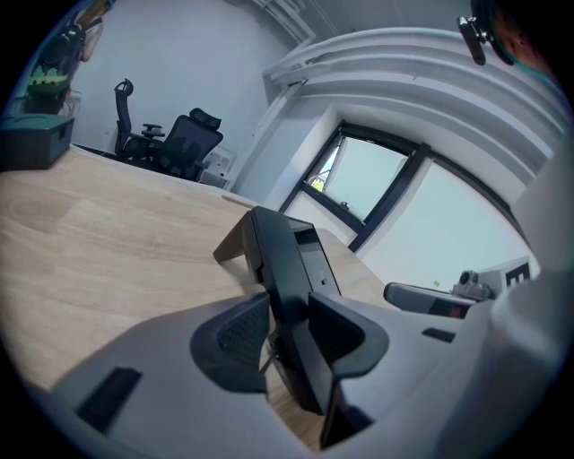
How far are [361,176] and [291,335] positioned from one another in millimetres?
1505

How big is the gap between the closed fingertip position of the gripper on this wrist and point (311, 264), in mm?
45

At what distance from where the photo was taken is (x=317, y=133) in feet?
3.852

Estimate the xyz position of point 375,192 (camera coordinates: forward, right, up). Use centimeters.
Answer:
(112.7, 82.7, 33.9)

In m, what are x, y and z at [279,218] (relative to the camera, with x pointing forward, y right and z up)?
(0.133, -0.008, 0.010)

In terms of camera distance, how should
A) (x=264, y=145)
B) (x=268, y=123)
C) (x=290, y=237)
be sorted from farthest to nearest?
(x=264, y=145), (x=268, y=123), (x=290, y=237)

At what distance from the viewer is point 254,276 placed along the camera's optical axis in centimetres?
10.6

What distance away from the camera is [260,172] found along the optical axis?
158.3 centimetres

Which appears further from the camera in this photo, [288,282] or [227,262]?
[227,262]

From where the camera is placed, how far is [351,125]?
1.151 meters

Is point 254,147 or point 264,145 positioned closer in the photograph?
point 254,147

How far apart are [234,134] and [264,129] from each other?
0.534m

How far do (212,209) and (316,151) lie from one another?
139.2 centimetres

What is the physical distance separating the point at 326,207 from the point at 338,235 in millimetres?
286

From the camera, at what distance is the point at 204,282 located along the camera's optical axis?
5.13 inches

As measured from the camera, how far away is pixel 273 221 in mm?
124

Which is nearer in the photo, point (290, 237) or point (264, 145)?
point (290, 237)

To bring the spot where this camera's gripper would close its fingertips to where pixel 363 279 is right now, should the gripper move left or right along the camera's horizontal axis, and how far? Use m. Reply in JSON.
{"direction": "right", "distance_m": 0.287}

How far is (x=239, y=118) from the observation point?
152.3cm

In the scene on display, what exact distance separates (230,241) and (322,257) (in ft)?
0.379

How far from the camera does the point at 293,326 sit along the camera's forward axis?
87 mm

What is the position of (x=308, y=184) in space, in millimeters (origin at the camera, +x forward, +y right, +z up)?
(1408, 229, 474)

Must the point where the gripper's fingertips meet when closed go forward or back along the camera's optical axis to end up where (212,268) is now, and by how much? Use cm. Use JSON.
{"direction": "forward", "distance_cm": 4.2}

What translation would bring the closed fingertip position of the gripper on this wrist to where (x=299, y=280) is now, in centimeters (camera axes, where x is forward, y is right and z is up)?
(0.1, 0.2, 0.9)

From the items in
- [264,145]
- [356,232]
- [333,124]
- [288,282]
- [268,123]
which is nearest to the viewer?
[288,282]

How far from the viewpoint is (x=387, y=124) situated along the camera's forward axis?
0.807 metres

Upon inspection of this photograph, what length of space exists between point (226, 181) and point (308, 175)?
1036 mm
